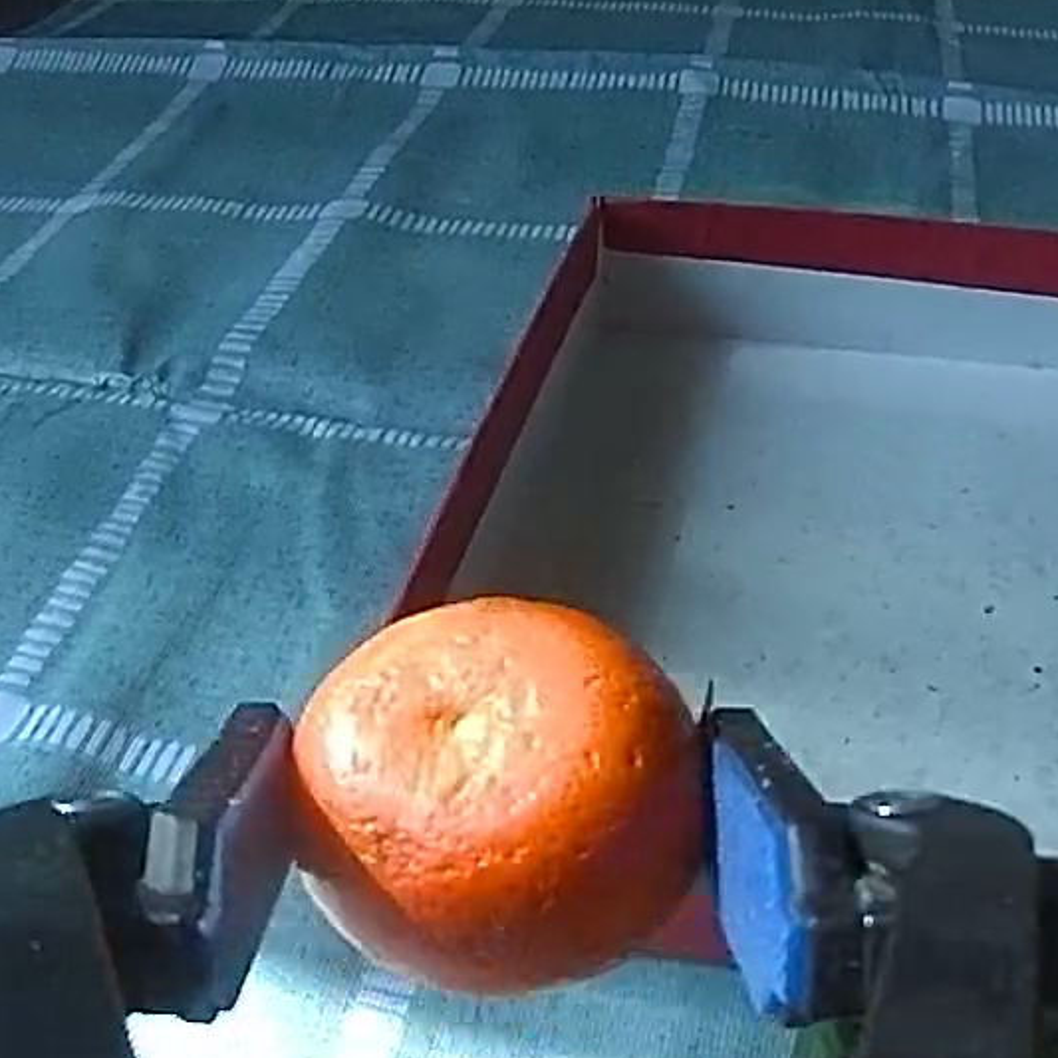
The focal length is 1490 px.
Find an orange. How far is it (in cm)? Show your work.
Pixel: (497, 769)
Endpoints: (309, 805), (699, 782)
Size in pixels = √((699 − 309)² + (805 − 782)²) = 391 px
True size ≈ 3.4 cm
Depth = focal length × true size ÷ size in pixels = 1490 × 3.4 ÷ 391 = 13.0 cm
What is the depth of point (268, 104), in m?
0.512
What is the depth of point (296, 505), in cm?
31.6
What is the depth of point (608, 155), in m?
0.461
